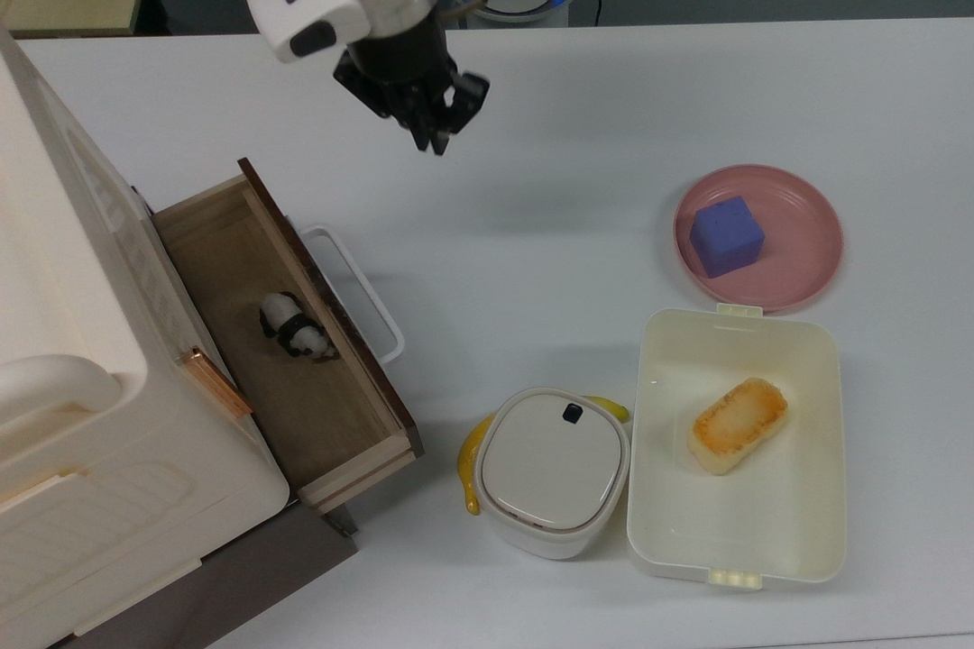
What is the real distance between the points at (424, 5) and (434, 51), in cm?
5.2
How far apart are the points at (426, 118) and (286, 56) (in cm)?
14.9
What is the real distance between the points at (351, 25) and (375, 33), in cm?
1.8
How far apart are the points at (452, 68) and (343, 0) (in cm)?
12.7
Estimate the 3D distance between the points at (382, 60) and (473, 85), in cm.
8.7
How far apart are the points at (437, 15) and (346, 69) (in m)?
0.113
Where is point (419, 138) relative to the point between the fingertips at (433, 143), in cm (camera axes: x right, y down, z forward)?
-0.9, -0.1, -1.9
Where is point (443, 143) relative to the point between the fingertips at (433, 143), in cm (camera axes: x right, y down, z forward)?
1.2, 0.4, -2.0
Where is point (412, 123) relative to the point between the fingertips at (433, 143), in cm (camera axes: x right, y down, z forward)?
-1.2, -1.0, -3.5
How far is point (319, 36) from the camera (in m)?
0.540
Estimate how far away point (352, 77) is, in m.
0.666
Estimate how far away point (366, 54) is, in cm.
58.3
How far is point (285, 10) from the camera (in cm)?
53.2
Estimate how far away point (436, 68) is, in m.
0.614
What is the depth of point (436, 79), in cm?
63.0
